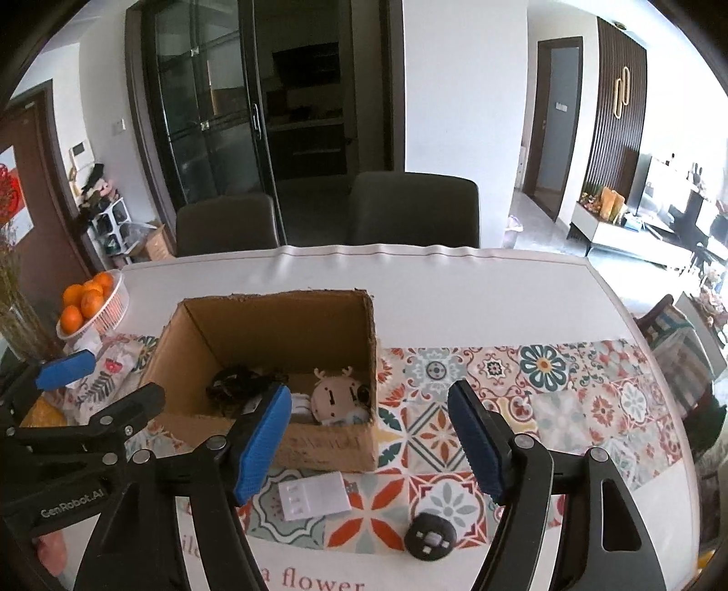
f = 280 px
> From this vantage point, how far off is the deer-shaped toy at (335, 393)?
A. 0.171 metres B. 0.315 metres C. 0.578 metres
B.
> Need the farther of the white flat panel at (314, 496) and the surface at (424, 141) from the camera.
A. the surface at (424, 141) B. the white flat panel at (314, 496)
A.
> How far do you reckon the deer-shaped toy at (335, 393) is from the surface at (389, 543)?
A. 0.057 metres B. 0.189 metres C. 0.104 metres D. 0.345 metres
B.
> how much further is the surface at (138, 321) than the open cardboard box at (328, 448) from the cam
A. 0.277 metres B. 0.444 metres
A.
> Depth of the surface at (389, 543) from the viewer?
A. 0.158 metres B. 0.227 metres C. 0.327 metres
B.
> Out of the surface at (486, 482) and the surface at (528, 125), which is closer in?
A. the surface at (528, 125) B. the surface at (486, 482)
B.
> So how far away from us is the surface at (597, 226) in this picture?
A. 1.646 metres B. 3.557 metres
A.
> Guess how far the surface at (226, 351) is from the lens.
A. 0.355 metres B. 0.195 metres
A.
